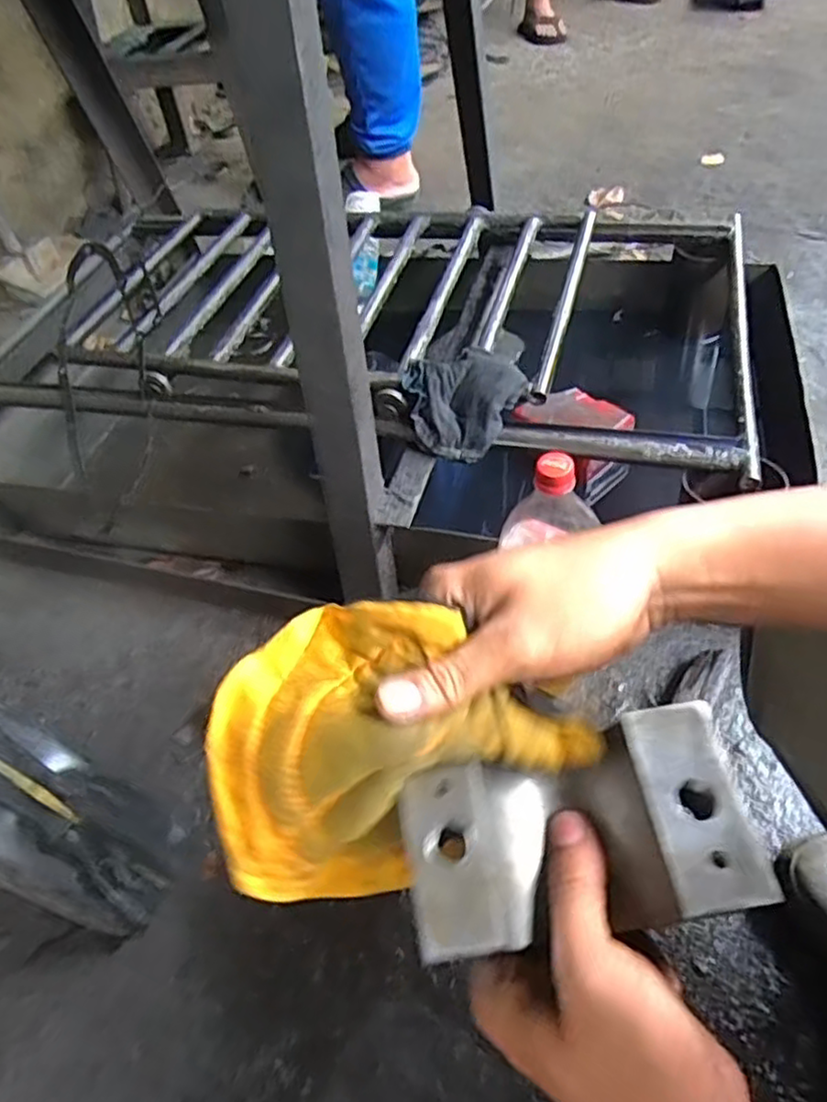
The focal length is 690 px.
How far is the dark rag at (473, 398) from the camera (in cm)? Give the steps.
Opposite edges: (401, 393), (530, 393)
Real span: about 14.8 cm
Apparent span = 530 - 401 = 129 px
Depth = focal length * real span / apparent span = 690 * 14.8 / 129 = 79.2 cm
